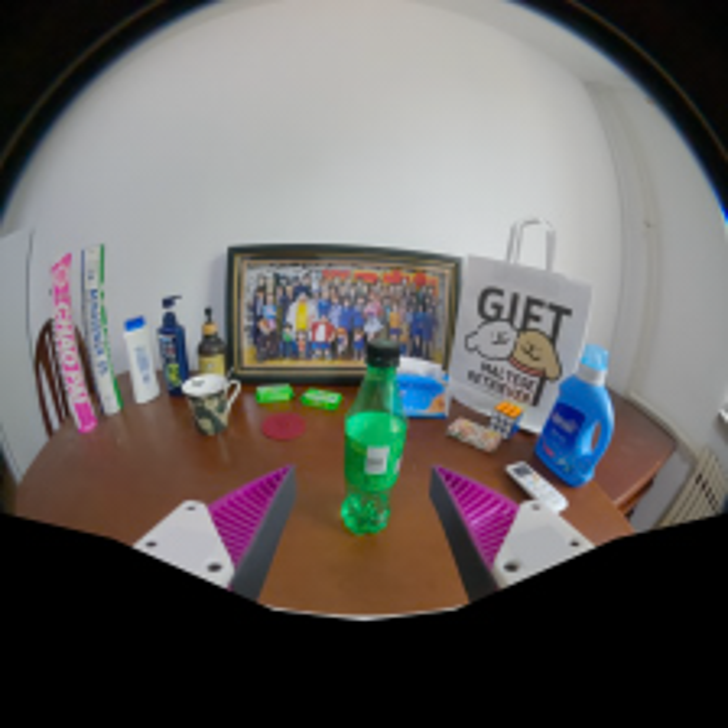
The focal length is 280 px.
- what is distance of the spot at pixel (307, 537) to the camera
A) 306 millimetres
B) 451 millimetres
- A)
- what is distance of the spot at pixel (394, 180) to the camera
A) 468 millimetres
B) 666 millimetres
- B)
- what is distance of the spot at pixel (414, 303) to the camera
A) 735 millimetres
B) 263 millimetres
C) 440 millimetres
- A)
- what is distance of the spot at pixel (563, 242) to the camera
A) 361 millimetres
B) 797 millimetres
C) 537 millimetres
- B)
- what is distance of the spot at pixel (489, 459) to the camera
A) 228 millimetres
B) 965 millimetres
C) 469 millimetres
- C)
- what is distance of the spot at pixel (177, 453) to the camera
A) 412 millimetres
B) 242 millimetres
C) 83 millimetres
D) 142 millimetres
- A)
